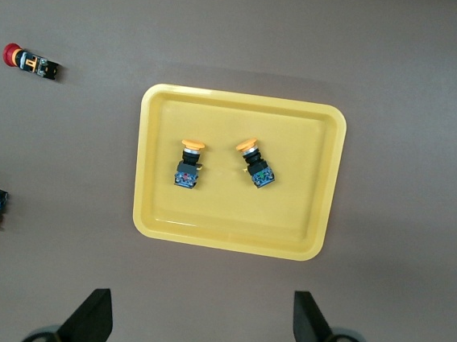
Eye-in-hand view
the yellow tray located at (277, 220) offset from fingertips along pointing direction = 39.1 centimeters
the yellow tray located at (277, 220) left/right of gripper = right
